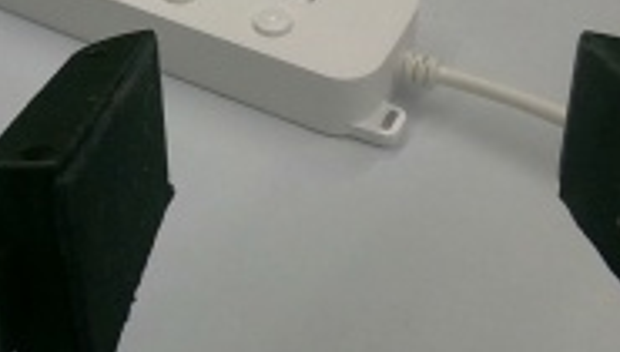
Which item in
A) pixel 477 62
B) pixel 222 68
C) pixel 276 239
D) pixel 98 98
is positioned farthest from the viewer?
pixel 477 62

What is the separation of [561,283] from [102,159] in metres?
0.199

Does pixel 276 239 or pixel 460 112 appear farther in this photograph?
pixel 460 112

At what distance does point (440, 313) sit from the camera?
0.238 meters

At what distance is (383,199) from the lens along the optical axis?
266 mm

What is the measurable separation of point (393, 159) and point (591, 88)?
0.177 m

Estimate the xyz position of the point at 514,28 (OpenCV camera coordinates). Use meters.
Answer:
(0.093, -0.068, 0.327)

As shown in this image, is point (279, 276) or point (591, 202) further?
point (279, 276)

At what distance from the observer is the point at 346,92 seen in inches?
10.47

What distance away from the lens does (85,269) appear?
80 mm

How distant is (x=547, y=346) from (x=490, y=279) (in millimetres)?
28

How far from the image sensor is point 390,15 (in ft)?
0.930

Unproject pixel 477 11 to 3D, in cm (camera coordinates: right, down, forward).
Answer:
(7.8, -7.7, 33.3)

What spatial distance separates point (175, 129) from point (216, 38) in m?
0.040

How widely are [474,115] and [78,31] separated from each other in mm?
170

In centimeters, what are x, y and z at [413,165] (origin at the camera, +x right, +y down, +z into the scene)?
(3.9, -0.4, 27.6)

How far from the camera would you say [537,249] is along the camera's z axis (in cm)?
25.4

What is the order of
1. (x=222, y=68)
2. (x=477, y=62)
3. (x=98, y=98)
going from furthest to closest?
(x=477, y=62)
(x=222, y=68)
(x=98, y=98)

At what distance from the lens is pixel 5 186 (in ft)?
0.245

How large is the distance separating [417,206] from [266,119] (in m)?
0.070

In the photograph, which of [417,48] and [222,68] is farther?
[417,48]

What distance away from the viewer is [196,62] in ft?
0.946

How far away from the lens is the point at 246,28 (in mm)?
277
